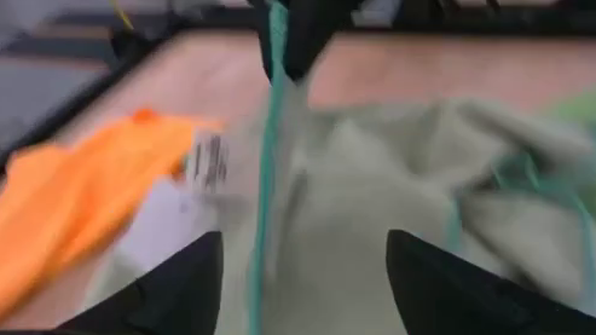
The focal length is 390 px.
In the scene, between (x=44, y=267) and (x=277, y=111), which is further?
(x=44, y=267)

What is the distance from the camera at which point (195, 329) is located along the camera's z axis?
0.253 feet

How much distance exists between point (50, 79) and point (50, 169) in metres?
2.806

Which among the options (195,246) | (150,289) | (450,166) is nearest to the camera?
(150,289)

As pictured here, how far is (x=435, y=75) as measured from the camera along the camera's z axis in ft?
1.455

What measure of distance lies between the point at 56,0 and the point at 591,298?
15.931 feet

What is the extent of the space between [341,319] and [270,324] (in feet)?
0.146

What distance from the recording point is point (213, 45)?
1.902 feet

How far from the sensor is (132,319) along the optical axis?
5.8 cm

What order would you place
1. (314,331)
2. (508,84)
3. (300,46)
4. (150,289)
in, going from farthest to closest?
(508,84)
(314,331)
(300,46)
(150,289)

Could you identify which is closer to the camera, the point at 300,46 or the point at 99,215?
the point at 300,46

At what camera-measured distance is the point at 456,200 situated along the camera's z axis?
0.266 metres

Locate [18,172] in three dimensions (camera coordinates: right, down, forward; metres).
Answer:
(-0.269, 0.004, 0.357)

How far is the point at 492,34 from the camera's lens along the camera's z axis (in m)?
0.491

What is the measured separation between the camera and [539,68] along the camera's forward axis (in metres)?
0.431

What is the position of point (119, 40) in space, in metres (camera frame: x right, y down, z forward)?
(-0.275, -0.194, 0.587)

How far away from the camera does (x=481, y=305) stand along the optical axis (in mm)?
68

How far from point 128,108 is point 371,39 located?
32.6 cm

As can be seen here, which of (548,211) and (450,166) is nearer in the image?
(548,211)

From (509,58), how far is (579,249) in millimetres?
291

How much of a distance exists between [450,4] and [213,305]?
1.836ft

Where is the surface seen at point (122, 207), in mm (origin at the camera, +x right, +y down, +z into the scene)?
(-144, 33, 311)

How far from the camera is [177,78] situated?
20.37 inches
